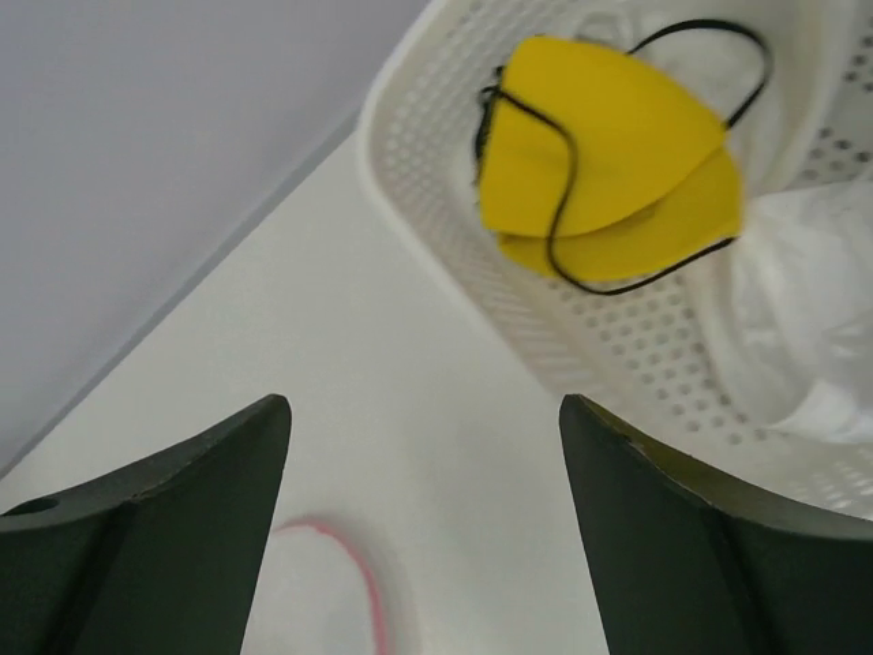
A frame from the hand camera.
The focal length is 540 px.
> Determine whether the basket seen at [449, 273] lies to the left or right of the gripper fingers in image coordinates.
right
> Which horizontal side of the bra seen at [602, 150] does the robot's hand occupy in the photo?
left
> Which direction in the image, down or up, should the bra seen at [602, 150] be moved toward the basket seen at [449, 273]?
down
